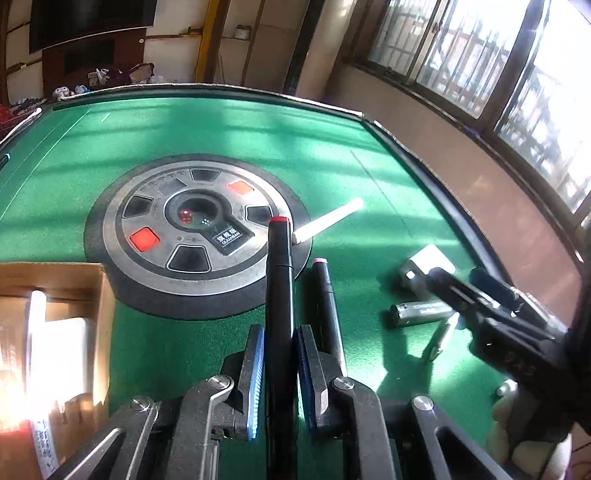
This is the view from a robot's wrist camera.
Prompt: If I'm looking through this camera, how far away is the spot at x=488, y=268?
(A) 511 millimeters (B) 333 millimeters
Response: B

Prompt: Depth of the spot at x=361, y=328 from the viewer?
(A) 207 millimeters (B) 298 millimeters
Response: A

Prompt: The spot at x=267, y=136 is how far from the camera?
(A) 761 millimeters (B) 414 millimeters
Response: B

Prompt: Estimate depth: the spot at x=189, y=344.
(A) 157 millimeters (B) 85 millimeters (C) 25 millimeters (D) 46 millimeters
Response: A

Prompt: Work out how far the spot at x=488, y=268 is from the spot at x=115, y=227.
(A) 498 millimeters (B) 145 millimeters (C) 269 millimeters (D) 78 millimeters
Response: A

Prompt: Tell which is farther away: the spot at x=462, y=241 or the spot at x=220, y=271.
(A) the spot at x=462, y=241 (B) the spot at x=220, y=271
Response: A

